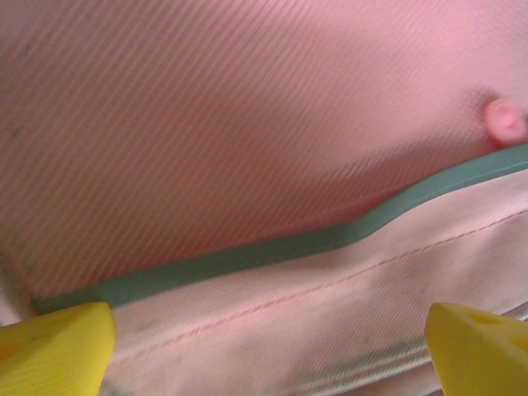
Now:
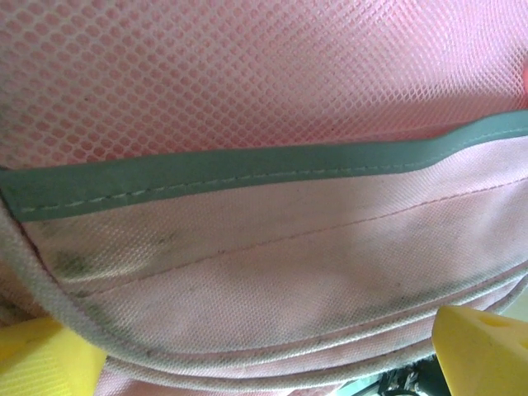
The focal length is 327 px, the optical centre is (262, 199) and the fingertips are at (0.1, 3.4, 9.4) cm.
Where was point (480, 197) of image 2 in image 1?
[447, 247]
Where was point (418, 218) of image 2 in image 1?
[381, 276]
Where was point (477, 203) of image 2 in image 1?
[444, 253]
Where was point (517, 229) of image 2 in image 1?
[500, 274]
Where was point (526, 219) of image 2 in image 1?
[510, 262]
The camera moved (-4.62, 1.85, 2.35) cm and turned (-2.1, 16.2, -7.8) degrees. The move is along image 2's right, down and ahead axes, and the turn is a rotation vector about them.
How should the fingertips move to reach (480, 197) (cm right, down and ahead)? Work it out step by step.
In image 1: (447, 247)
Lens distortion: small
Without the rotation = (447, 247) rotated by (2.1, -16.2, 7.8) degrees = (333, 247)
Disparity in x = 333 − 480 = -147 px
Pixels from centre = 333 − 262 = 71 px
Depth = (focal length × move right − pixels from centre × move ahead) / disparity = (327 × (-4.62) − 71 × 2.35) / (-147) = (-1510.74 − 166.85) / (-147) = -1677.59 / (-147) = 11.4 cm
Right of the camera = (x − centre x) × depth / focal length = (480 − 262) × 11.4 / 327 = 7.6 cm
Down from the camera = (y − centre y) × depth / focal length = (197 − 199) × 11.4 / 327 = -0.1 cm
From the fingertips = (right, down, depth) − fingertips = (7.6, -0.1, 11.4) − (0.1, 3.4, 9.4) = (7.5, -3.5, 2.0) cm
Between the fingers? no
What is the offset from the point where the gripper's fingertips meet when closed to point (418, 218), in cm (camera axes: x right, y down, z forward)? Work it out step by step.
In image 1: (381, 276)
Lens distortion: small
Without the rotation = (381, 276) rotated by (2.1, -16.2, 7.8) degrees = (274, 268)
Disparity in x = 274 − 418 = -144 px
Pixels from centre = 274 − 262 = 12 px
Depth = (focal length × move right − pixels from centre × move ahead) / disparity = (327 × (-4.62) − 12 × 2.35) / (-144) = (-1510.74 − 28.2) / (-144) = -1538.94 / (-144) = 10.7 cm
Right of the camera = (x − centre x) × depth / focal length = (418 − 262) × 10.7 / 327 = 5.1 cm
Down from the camera = (y − centre y) × depth / focal length = (218 − 199) × 10.7 / 327 = 0.6 cm
From the fingertips = (right, down, depth) − fingertips = (5.1, 0.6, 10.7) − (0.1, 3.4, 9.4) = (5.0, -2.8, 1.3) cm
Between the fingers? no
